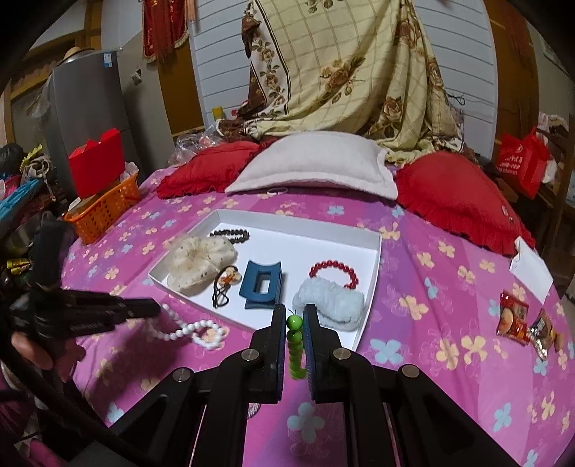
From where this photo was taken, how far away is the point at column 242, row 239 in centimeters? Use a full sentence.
The depth of the point at column 242, row 239 is 40.1 cm.

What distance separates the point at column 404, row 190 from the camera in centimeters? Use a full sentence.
The point at column 404, row 190 appears at a camera distance of 45.8 cm.

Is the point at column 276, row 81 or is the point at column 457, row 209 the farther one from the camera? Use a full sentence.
Comparing how far the point at column 276, row 81 and the point at column 457, row 209 are from the camera, the farther is the point at column 276, row 81.

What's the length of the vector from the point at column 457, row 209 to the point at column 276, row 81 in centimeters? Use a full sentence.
The real-world distance between the point at column 457, row 209 and the point at column 276, row 81 is approximately 100.5 cm.

